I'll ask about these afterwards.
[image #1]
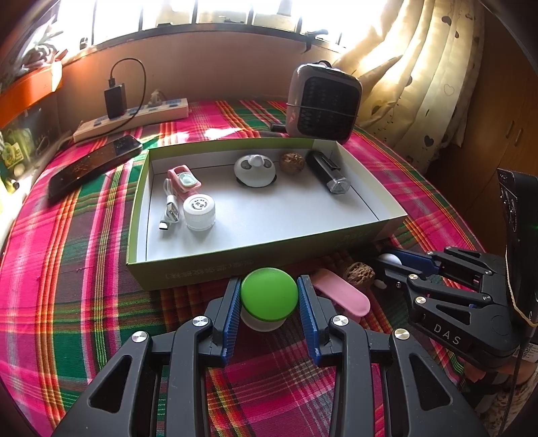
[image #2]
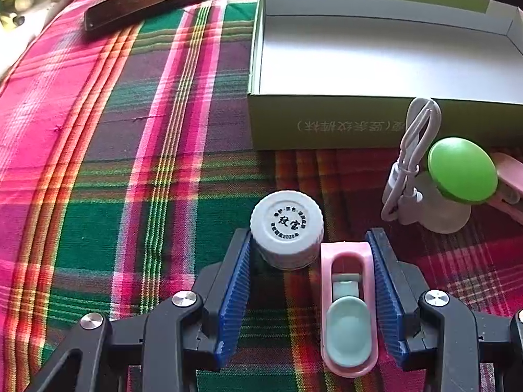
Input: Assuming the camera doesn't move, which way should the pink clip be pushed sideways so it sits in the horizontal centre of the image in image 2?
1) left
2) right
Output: 1
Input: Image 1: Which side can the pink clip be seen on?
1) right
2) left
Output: 2
